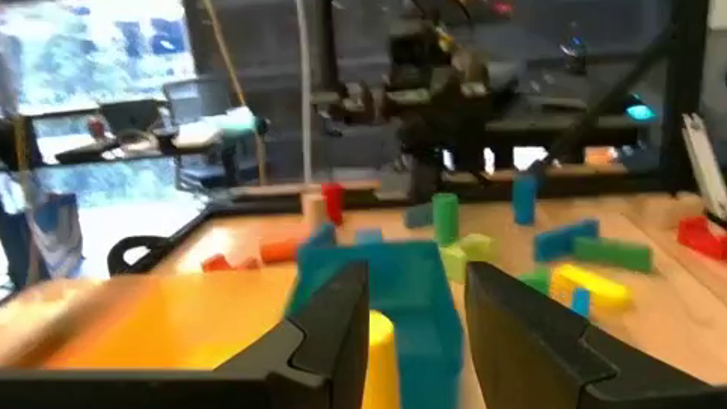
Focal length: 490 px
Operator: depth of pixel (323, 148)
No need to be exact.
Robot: 338 cm
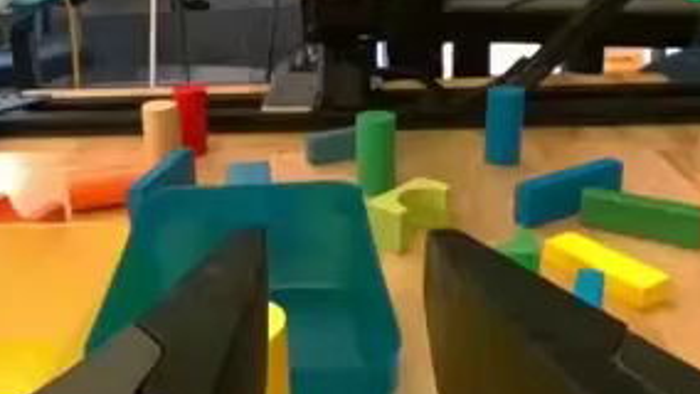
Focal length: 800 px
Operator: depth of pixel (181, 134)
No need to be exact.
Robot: 67 cm
